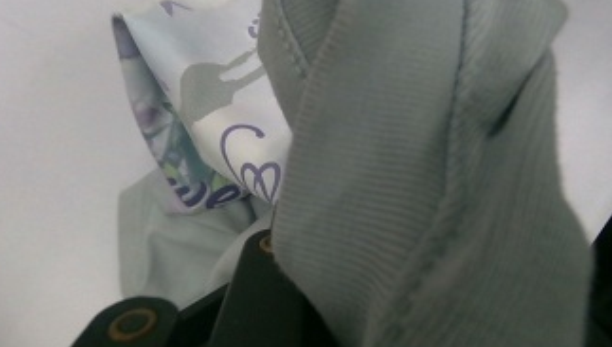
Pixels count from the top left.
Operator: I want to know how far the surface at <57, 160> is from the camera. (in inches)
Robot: I'd say 9.8 in.
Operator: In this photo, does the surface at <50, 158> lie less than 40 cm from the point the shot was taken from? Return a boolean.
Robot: true
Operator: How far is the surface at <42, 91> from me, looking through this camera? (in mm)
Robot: Looks like 246 mm.
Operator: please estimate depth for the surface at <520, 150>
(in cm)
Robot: Looks like 6.0 cm.
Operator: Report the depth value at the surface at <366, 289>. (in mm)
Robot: About 67 mm from the camera.
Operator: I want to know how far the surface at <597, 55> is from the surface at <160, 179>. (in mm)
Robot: The distance is about 292 mm.
